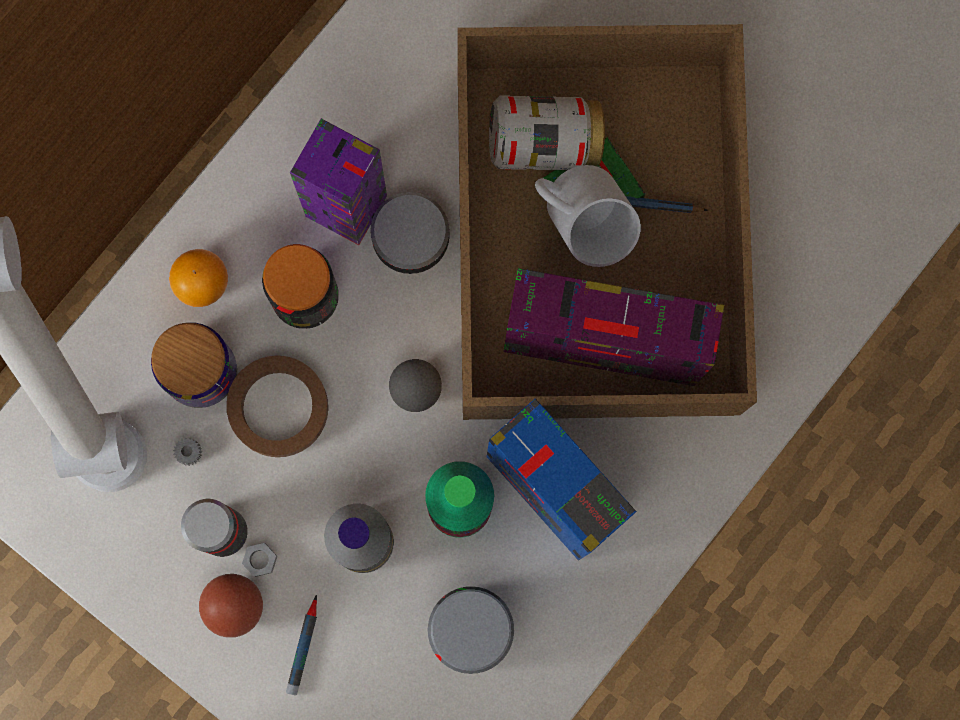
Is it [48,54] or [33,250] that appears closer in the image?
[48,54]

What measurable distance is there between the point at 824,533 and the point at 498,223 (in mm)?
828

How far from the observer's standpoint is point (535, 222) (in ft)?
6.817

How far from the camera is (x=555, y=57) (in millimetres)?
2065

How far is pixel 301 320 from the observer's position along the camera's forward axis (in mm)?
2001

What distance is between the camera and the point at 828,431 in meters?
2.664

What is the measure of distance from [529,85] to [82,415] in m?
0.634

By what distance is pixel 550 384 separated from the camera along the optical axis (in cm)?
205.2

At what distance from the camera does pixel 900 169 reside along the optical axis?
2.094m

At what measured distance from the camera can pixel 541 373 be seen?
6.739 ft

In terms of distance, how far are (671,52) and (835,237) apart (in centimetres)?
27.2

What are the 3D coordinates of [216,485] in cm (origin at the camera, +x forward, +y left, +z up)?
(203.6, 28.3, -13.5)

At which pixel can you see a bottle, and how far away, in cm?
[359, 538], 183.8 cm

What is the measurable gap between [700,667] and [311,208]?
970mm

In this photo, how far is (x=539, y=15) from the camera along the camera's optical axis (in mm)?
2115

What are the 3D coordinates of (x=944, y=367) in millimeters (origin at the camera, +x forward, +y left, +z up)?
(2679, -656, -11)

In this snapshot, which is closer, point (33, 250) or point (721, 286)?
point (721, 286)

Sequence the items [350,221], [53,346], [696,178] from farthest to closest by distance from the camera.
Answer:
[696,178], [350,221], [53,346]
